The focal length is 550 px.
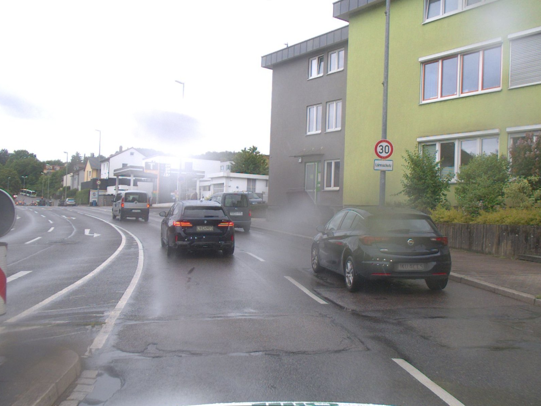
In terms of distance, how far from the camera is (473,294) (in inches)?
360

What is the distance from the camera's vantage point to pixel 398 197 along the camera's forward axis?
23.8 meters

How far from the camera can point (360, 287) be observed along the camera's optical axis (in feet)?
29.5

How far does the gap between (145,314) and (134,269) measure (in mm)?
5207

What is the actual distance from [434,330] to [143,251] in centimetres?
998

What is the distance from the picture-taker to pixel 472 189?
56.1 ft

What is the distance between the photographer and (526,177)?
16.5 metres

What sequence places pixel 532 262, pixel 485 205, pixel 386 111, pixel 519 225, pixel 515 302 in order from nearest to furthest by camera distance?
pixel 515 302 < pixel 532 262 < pixel 519 225 < pixel 485 205 < pixel 386 111

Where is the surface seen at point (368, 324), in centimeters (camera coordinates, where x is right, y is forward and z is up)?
(158, 882, -187)

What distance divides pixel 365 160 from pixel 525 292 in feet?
55.3

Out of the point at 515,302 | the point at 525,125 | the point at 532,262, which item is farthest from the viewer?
the point at 525,125

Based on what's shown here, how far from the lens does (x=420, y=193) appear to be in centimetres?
2053

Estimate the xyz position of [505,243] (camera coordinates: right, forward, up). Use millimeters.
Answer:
(6416, 14963, -1051)

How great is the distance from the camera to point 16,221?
4.75 metres

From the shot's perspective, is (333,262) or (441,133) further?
(441,133)

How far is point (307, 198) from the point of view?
30.3 meters

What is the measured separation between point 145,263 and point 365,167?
1422 centimetres

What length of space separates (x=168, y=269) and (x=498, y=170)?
11.2 m

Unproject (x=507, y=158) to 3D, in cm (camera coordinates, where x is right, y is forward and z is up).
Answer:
(853, 1970, 152)

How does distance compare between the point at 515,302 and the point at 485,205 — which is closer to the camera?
the point at 515,302

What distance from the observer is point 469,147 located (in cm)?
2488

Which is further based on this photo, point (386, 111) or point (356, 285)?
point (386, 111)

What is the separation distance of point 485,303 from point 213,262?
24.6 ft
